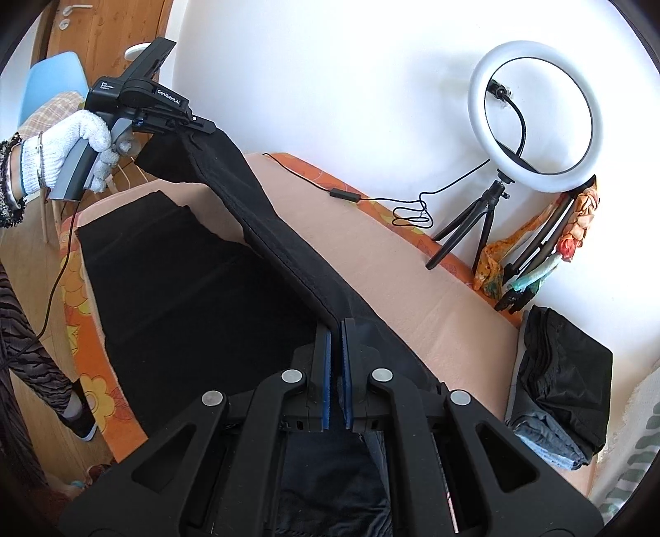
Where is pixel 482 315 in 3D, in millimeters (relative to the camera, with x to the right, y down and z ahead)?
(266, 95, 388)

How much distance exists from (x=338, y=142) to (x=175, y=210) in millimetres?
417

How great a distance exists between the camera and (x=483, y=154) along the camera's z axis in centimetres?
38.8

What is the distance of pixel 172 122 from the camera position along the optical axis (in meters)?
0.240

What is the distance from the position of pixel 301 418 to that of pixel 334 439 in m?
0.182

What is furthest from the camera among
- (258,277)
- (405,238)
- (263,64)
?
(263,64)

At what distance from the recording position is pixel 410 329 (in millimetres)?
330

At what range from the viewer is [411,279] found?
0.407 m

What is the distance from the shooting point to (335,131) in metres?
0.578

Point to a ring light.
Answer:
(536, 116)

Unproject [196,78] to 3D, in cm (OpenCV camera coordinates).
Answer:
(-64.2, -87.1, 84.9)

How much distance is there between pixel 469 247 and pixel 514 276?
0.115 meters

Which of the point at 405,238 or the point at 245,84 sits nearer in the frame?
the point at 405,238

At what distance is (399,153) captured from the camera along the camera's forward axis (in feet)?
1.649

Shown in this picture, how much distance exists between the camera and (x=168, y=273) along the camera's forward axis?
0.913ft

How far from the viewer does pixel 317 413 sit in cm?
6.4

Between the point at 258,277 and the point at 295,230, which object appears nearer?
the point at 258,277

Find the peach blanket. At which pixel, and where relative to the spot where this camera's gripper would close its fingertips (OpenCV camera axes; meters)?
(371, 248), offset (0.068, -0.060, 0.310)

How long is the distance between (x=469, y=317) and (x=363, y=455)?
28.9 cm
